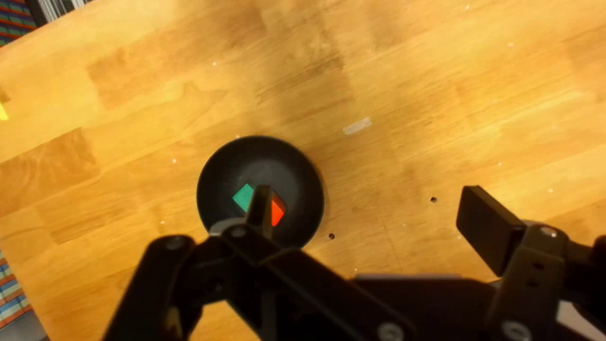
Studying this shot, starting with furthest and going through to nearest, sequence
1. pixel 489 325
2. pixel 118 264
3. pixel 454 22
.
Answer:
pixel 118 264 → pixel 454 22 → pixel 489 325

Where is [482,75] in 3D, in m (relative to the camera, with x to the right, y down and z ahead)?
(0.240, -0.131, 0.468)

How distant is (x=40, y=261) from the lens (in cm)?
57.6

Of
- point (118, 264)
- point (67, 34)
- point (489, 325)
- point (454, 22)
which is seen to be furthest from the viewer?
point (118, 264)

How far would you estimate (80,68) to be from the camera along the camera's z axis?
1.689 ft

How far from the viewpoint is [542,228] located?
0.119 metres

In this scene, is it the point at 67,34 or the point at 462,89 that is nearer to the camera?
the point at 462,89

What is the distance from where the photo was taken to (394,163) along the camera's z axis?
498 millimetres

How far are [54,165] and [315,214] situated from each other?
0.416 metres

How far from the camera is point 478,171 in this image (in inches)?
19.30

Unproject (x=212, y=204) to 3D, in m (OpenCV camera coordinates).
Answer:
(-0.129, 0.046, 0.487)

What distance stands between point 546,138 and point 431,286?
490 mm

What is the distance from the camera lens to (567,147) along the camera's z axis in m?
0.475

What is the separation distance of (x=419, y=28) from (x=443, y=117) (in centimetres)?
12.5

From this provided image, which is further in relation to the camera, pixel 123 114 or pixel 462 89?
pixel 123 114

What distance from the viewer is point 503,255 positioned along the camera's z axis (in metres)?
0.128

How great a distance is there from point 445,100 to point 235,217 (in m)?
0.340

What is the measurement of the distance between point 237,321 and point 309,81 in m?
0.391

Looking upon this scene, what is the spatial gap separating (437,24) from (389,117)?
5.30 inches

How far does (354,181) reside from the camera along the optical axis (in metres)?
0.507

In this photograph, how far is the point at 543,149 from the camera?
1.569ft

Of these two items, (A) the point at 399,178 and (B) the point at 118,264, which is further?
(B) the point at 118,264

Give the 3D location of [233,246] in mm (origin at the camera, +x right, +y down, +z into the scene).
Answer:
(-22, 23, 106)
